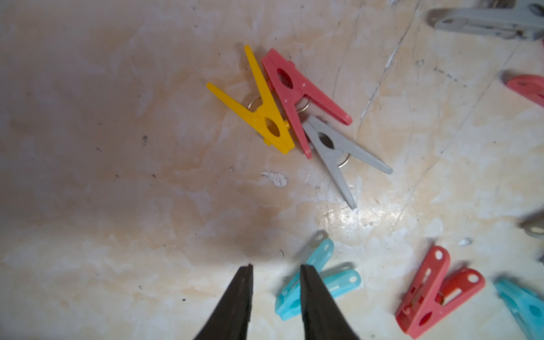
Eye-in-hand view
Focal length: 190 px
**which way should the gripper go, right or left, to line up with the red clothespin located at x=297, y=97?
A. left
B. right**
B

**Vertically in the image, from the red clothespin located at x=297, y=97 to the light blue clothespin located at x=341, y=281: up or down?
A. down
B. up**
A

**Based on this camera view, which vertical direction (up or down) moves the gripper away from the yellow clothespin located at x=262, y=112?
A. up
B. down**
B

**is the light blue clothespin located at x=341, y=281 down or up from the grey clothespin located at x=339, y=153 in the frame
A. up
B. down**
B

